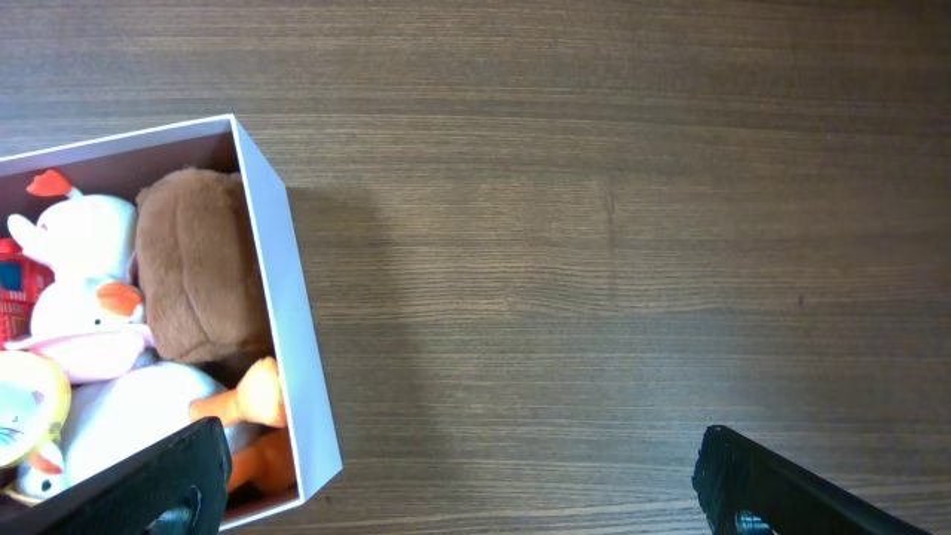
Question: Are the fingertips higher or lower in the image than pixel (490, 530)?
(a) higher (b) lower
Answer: a

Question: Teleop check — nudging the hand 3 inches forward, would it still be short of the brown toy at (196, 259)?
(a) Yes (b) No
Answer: a

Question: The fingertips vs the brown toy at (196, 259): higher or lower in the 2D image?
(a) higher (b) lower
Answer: b

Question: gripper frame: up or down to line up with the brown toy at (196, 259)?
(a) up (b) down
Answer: b

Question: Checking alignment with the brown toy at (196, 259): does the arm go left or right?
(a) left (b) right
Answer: a

